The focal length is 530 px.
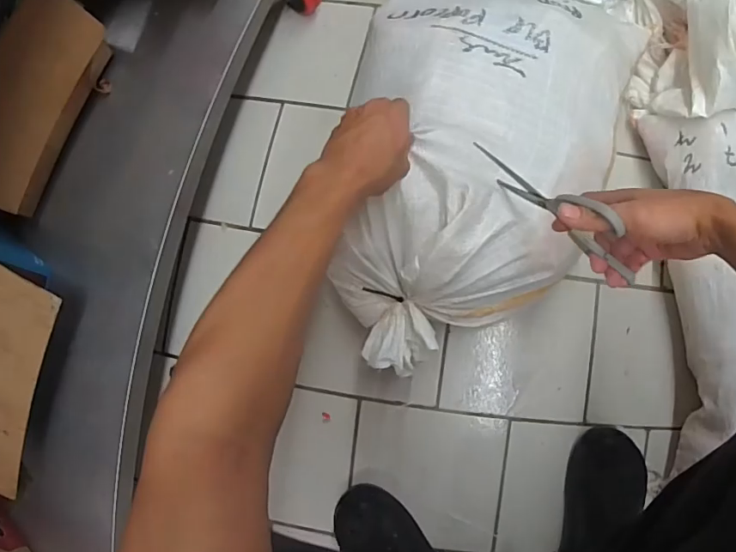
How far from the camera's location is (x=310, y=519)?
27.63 inches

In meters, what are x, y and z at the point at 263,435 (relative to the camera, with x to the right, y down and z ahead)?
(-0.066, 0.096, 0.307)

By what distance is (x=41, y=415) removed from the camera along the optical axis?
0.606 meters

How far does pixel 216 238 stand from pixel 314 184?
41.6cm

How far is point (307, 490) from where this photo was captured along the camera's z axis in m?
0.715

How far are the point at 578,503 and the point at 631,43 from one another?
659mm

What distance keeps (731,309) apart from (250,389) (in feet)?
1.838

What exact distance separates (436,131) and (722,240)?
0.319 meters

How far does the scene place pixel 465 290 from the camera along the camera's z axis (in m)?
0.562

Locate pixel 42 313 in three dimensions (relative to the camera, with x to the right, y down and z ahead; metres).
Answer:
(-0.355, 0.048, 0.491)

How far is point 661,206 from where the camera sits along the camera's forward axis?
35.2cm

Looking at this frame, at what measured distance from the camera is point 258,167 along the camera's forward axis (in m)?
0.790

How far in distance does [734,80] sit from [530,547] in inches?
28.54

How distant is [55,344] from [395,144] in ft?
1.665

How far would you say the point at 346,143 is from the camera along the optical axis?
1.452 ft

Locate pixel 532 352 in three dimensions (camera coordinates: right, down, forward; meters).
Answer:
(0.225, 0.109, 0.705)

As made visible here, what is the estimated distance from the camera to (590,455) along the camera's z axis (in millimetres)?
646

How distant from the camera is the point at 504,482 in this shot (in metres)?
0.679
